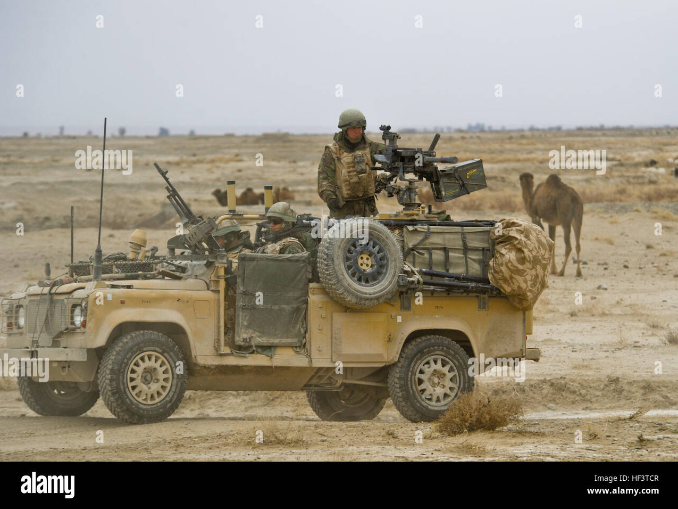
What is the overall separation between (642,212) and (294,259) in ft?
81.3

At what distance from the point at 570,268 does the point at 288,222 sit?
16.6 meters

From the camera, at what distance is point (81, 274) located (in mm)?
11869

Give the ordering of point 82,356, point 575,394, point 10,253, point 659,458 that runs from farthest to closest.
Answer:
point 10,253 > point 575,394 > point 82,356 > point 659,458

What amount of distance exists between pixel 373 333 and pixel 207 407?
4.37 metres

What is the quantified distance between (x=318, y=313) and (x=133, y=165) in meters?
51.4

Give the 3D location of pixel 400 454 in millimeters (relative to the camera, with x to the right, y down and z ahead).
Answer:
(515, 1682, 9148)

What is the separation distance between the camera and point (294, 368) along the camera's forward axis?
36.1 ft

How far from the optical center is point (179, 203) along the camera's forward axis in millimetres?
11790

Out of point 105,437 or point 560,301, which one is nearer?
point 105,437

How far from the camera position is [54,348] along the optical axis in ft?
34.3

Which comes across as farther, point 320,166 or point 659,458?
point 320,166

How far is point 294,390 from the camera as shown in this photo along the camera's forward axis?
11235 mm

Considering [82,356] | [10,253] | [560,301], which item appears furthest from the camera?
[10,253]

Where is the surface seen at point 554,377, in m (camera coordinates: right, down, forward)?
(2.94, 1.68, 14.81)

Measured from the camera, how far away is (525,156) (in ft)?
231

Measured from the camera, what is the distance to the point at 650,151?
7342 centimetres

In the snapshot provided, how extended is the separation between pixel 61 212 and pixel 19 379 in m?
26.5

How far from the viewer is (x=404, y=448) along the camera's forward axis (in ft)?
31.2

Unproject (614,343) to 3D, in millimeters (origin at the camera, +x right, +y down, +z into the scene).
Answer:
(4355, 1400, 17169)

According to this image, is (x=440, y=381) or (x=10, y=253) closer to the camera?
(x=440, y=381)

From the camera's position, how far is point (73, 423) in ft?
37.0

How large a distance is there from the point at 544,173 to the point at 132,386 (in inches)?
1715
